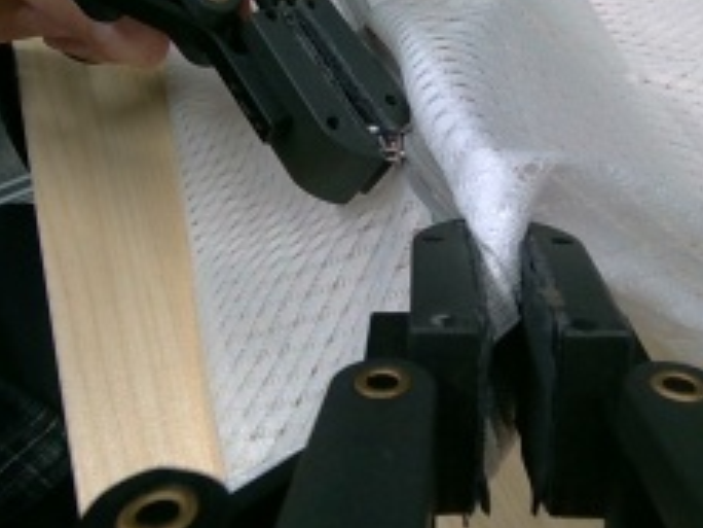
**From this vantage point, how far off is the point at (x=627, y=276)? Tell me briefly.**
In this image, the depth of the point at (x=627, y=276) is roughly 135 mm.

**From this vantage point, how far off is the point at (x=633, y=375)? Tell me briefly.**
The distance from the camera to the point at (x=633, y=375) is 67 mm.

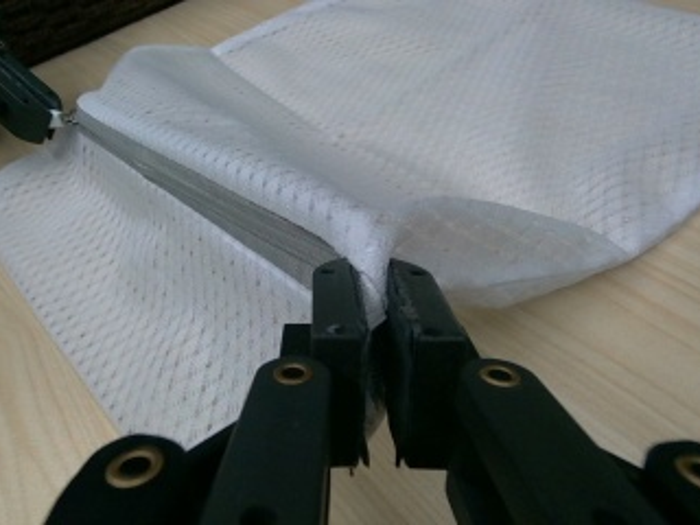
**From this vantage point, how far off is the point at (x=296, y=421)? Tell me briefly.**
In this image, the depth of the point at (x=296, y=421) is roughly 60 mm.

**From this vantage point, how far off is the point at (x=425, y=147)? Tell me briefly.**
The distance from the camera to the point at (x=425, y=147) is 228 mm.

